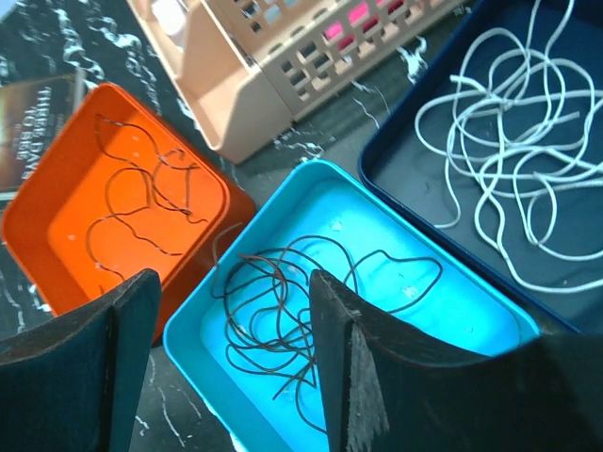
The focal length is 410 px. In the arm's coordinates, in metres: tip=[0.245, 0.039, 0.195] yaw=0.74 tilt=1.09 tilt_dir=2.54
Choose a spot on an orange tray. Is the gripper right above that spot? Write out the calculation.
Orange tray: at (70, 245)
Spot straight below the gripper: (334, 289)
Error right in the picture ≈ -0.273 m
Error up in the picture ≈ 0.051 m
Picture right, in the arm's axes = (cos(yaw), sin(yaw)) = (cos(0.74), sin(0.74)) = (0.738, 0.674)
Picture up, in the arm's axes = (-sin(yaw), cos(yaw)) = (-0.674, 0.738)
Move = error right · picture right + error up · picture up = -0.273 · (0.738, 0.674) + 0.051 · (-0.674, 0.738) = (-0.236, -0.146) m
Target = tip + move = (0.245, 0.039) + (-0.236, -0.146) = (0.009, -0.107) m
Length of the move = √((-0.236)² + (-0.146)²) = 0.278 m
Lined up (within 0.02 m)? 0.278 ≥ 0.02, so no
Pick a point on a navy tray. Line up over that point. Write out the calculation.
Navy tray: at (399, 180)
Spot straight below the gripper: (334, 289)
Error right in the picture ≈ 0.054 m
Error up in the picture ≈ 0.080 m
Picture right, in the arm's axes = (cos(yaw), sin(yaw)) = (cos(0.74), sin(0.74)) = (0.738, 0.674)
Picture up, in the arm's axes = (-sin(yaw), cos(yaw)) = (-0.674, 0.738)
Move = error right · picture right + error up · picture up = 0.054 · (0.738, 0.674) + 0.080 · (-0.674, 0.738) = (-0.014, 0.095) m
Target = tip + move = (0.245, 0.039) + (-0.014, 0.095) = (0.231, 0.134) m
Length of the move = √((-0.014)² + 0.095²) = 0.096 m
Lined up before moving (within 0.02 m)? 0.096 ≥ 0.02, so no
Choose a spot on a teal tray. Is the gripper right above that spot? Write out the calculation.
Teal tray: at (437, 311)
Spot straight below the gripper: (334, 289)
Error right in the picture ≈ 0.073 m
Error up in the picture ≈ -0.018 m
Picture right, in the arm's axes = (cos(yaw), sin(yaw)) = (cos(0.74), sin(0.74)) = (0.738, 0.674)
Picture up, in the arm's axes = (-sin(yaw), cos(yaw)) = (-0.674, 0.738)
Move = error right · picture right + error up · picture up = 0.073 · (0.738, 0.674) + (-0.018) · (-0.674, 0.738) = (0.066, 0.036) m
Target = tip + move = (0.245, 0.039) + (0.066, 0.036) = (0.311, 0.075) m
Length of the move = √(0.066² + 0.036²) = 0.075 m
Lined up (within 0.02 m)? 0.075 ≥ 0.02, so no
